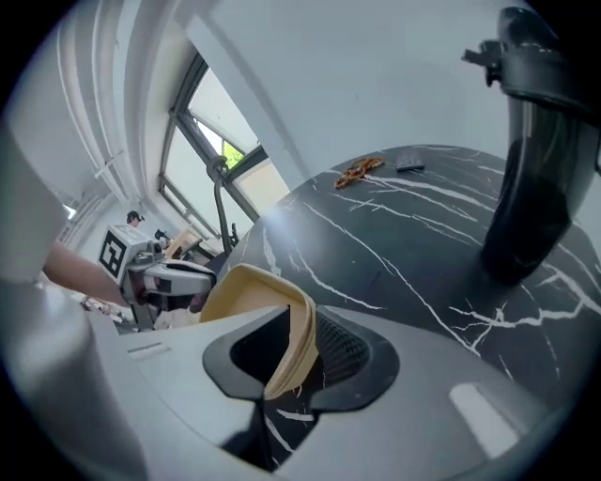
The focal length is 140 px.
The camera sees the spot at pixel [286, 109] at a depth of 42.6 centimeters.
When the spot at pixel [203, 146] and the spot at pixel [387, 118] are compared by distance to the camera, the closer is the spot at pixel [387, 118].
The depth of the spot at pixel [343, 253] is 21.2 centimeters.
